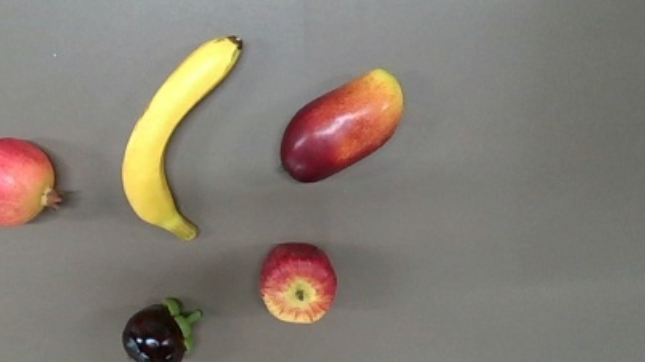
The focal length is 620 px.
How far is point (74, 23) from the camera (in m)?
0.56
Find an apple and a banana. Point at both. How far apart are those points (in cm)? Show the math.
Apple: pixel (299, 276), depth ~ 54.1 cm
Banana: pixel (206, 68), depth ~ 52.8 cm
Difference across the image ~ 19.6 cm
Depth difference = 54.1 - 52.8 = 1.3 cm
Total distance = sqrt(difference across the image**2 + depth difference**2) = sqrt(19.6**2 + 1.3**2) = 19.6 cm
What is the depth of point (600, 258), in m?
0.59
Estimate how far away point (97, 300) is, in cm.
60.8
